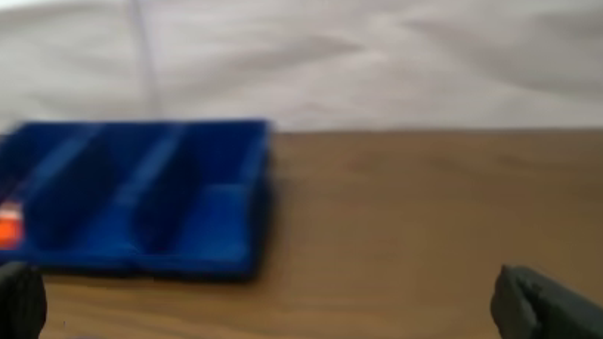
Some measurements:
Prompt: If the hand keeps moving straight where it points, how far until the fingertips are level with the blue plastic three-bay tray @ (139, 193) (mm)? No need to be exact. Format: JSON
Response: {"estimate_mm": 249}

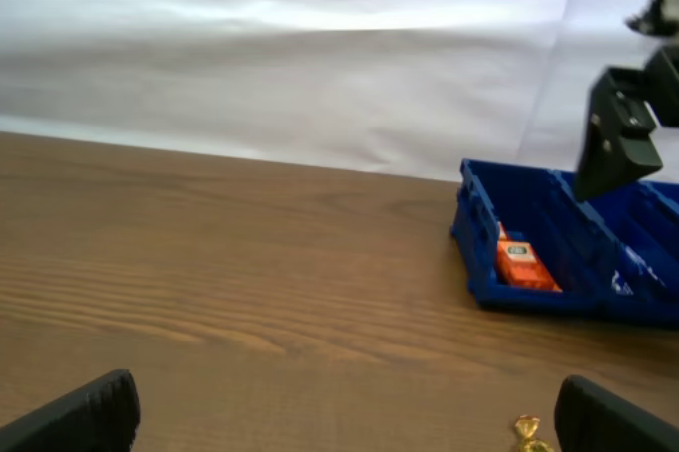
Prompt: If the hand keeps moving straight where it points, how far until the fingertips are level with the orange box @ (521, 268) (mm)? No need to be exact. Format: JSON
Response: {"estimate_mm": 272}

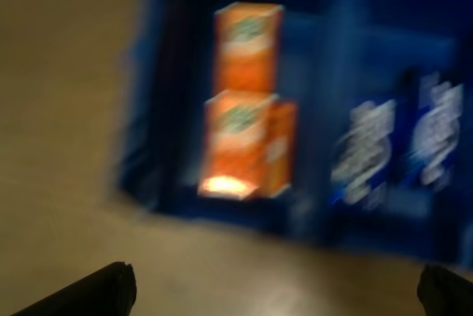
Prompt: If the hand keeps moving straight where it points, how far until the fingertips are level with the blue mint pack @ (363, 144) (mm)? No need to be exact. Format: JSON
Response: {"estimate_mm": 116}

